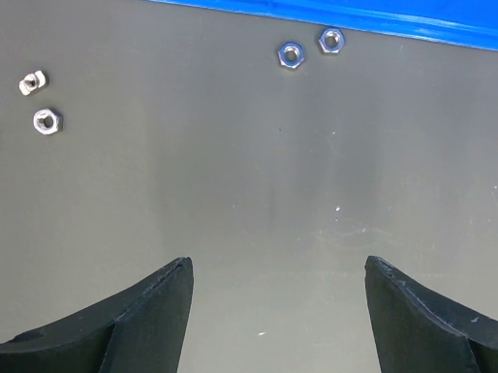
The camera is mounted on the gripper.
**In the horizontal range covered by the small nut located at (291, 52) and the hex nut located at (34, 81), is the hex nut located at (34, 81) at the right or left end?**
Left.

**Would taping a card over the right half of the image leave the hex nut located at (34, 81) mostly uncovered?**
Yes.

